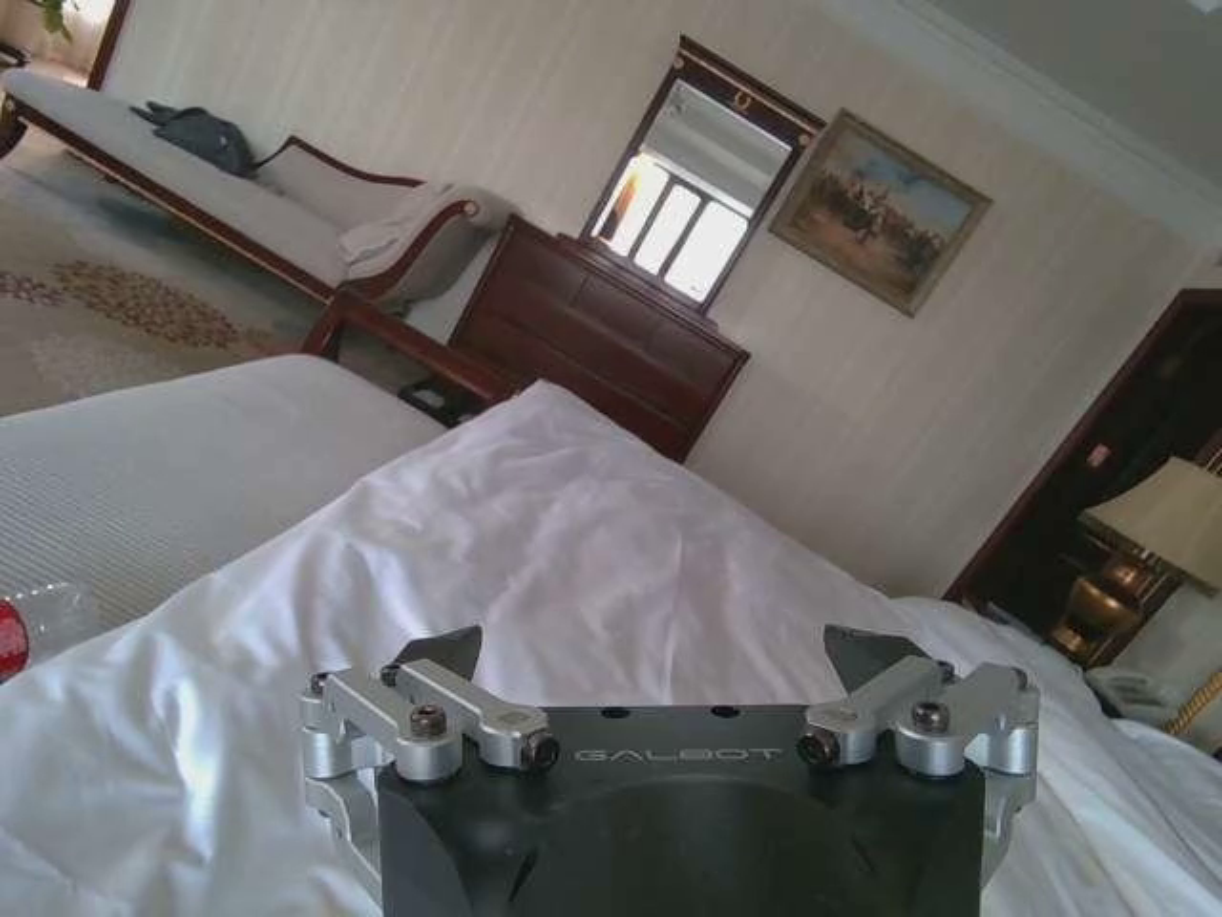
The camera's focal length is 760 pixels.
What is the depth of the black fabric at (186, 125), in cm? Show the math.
True size: about 49.4 cm
Opposite edges: (147, 105), (252, 159)
Apparent size = sqrt((252 - 147)^2 + (159 - 105)^2) = 118 px
Depth = focal length * true size / apparent size = 760 * 49.4 / 118 = 318.2 cm
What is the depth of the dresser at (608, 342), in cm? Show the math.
True size: about 113.3 cm
Opposite edges: (481, 277), (721, 400)
Apparent size = sqrt((721 - 481)^2 + (400 - 277)^2) = 270 px
Depth = focal length * true size / apparent size = 760 * 113.3 / 270 = 318.9 cm
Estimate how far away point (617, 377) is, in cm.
321.4
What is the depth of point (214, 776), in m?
0.433
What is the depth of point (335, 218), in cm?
342.6
